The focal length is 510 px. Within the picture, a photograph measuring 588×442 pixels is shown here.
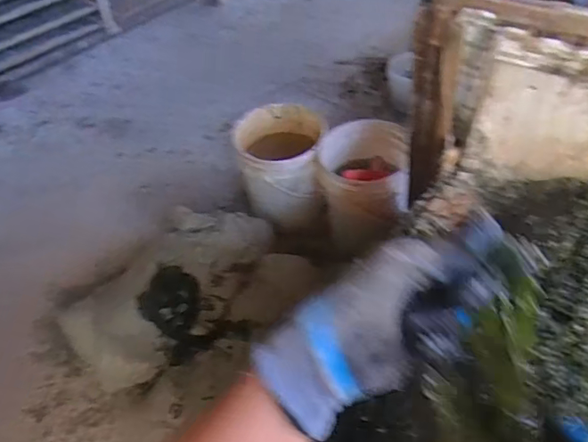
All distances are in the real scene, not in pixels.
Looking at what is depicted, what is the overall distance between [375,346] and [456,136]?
788 mm

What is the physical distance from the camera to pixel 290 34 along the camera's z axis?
2.73 metres

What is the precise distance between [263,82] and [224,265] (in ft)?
5.11

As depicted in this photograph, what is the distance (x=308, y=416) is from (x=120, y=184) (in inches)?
79.71

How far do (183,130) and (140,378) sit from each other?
1.19m

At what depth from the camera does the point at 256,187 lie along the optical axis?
69.43 inches

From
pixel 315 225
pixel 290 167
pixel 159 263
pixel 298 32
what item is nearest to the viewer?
pixel 159 263

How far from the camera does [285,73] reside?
276.3cm

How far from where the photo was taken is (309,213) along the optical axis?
1.83m

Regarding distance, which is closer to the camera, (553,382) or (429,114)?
(553,382)

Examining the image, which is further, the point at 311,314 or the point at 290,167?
the point at 290,167

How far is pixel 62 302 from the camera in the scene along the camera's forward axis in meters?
1.69

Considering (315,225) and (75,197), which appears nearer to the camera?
(315,225)

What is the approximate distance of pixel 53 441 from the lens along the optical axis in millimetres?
1401

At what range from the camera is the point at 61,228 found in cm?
199.4

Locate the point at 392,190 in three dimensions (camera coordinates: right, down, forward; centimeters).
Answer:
(28.4, -8.9, 146.9)

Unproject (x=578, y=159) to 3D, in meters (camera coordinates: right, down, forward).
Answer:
(0.471, -0.101, 0.843)

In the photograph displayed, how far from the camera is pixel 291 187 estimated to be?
1696 millimetres

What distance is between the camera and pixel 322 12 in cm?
270.9

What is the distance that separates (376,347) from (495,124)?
74.8cm

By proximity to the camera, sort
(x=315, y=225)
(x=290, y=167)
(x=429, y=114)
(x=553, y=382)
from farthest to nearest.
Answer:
(x=315, y=225) → (x=290, y=167) → (x=429, y=114) → (x=553, y=382)

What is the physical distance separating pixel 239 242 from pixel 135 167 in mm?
856

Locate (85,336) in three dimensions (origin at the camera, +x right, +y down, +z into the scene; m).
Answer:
(-0.655, 0.362, 1.595)
